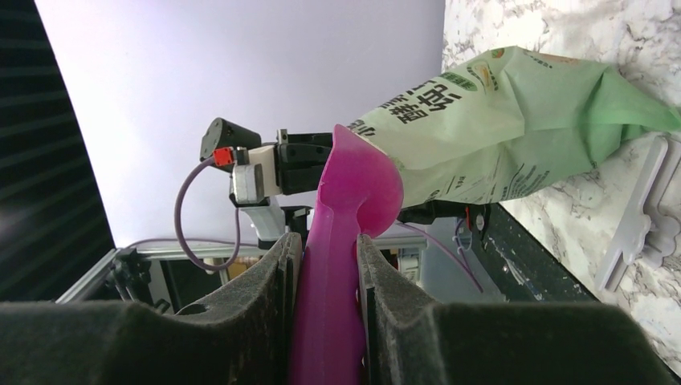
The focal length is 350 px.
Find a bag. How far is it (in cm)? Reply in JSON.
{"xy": [514, 122], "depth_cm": 26.9}
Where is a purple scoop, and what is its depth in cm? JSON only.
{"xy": [360, 192], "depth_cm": 17.8}
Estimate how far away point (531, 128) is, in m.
0.282
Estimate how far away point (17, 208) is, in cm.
186.1
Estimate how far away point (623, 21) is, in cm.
29.4
